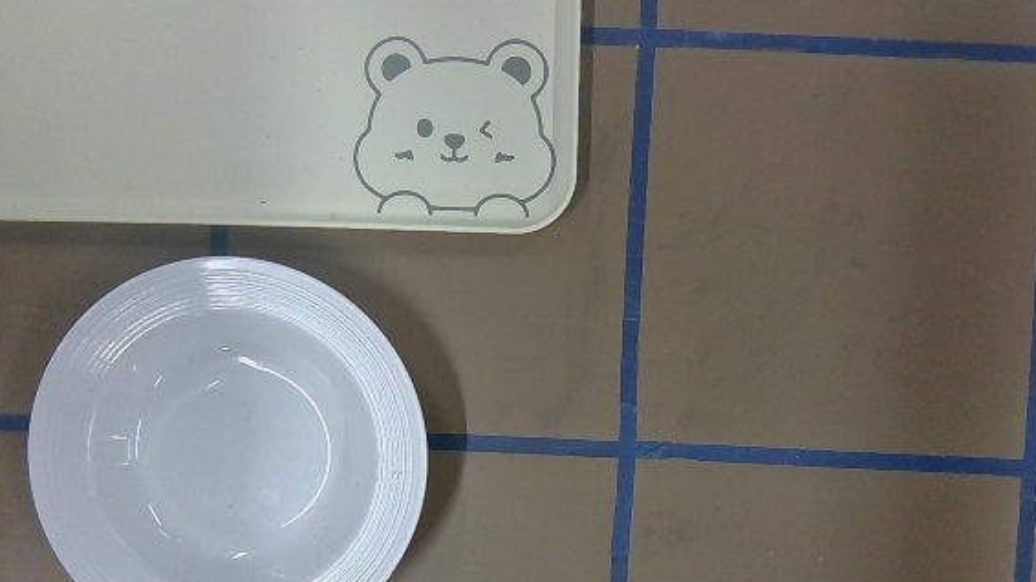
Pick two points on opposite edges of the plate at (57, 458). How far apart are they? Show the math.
Actual size ~ 22.3 cm
Edge pixels: (28, 456), (427, 456)
Size in pixels = 427 - 28 = 399 px
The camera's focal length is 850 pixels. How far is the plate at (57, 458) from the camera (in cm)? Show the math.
Depth = focal length * actual size / size in pixels = 850 * 22.3 / 399 = 47.5 cm
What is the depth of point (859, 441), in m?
0.501
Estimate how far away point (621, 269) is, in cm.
49.8
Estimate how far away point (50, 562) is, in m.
0.511
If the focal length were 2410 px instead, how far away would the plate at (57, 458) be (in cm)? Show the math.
Depth = focal length * actual size / size in pixels = 2410 * 22.3 / 399 = 134.7 cm
